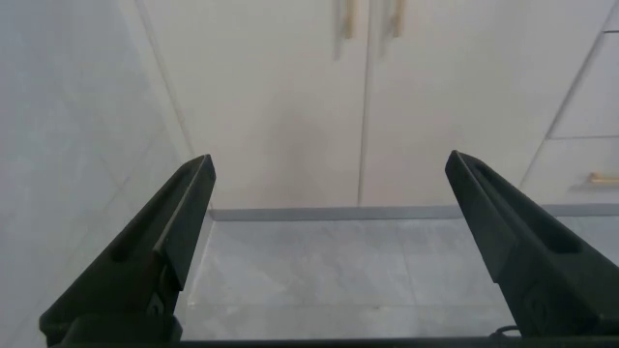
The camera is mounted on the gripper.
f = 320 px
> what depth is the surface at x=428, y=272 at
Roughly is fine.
~0.83 m
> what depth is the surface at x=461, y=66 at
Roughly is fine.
~0.60 m
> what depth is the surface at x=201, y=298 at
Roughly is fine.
~0.81 m
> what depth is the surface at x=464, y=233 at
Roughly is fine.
~0.91 m
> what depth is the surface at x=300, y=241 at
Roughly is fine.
~0.92 m
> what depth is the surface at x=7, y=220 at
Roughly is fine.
~0.35 m
